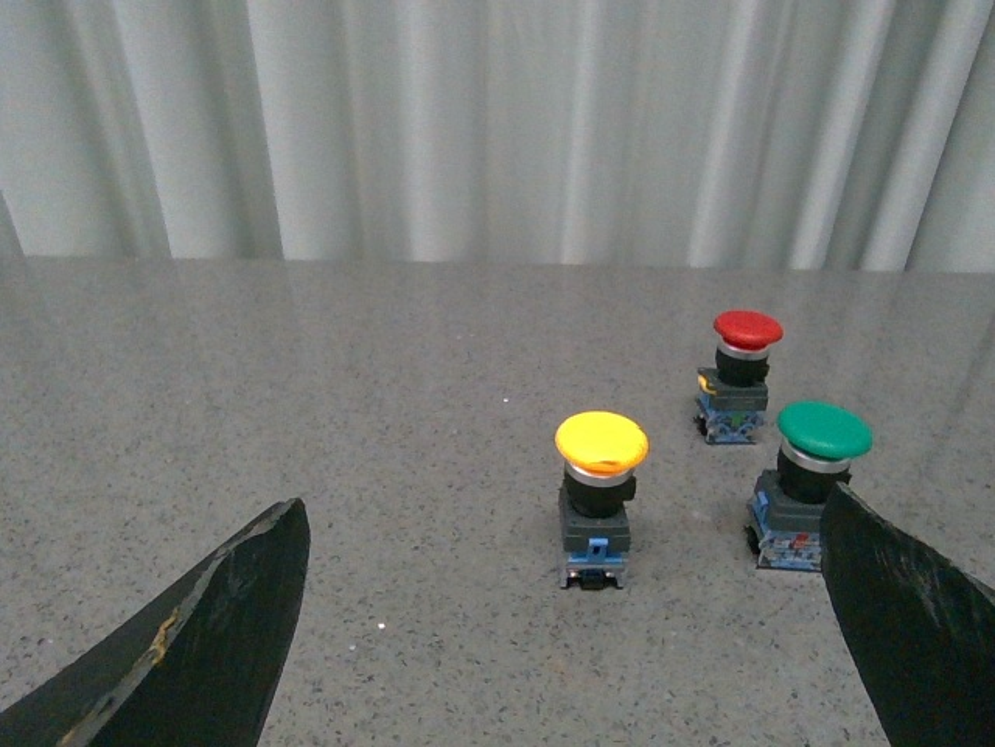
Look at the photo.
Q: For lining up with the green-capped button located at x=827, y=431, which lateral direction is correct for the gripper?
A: right
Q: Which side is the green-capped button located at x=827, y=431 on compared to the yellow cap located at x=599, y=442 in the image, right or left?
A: right
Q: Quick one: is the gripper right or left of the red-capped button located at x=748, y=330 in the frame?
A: left
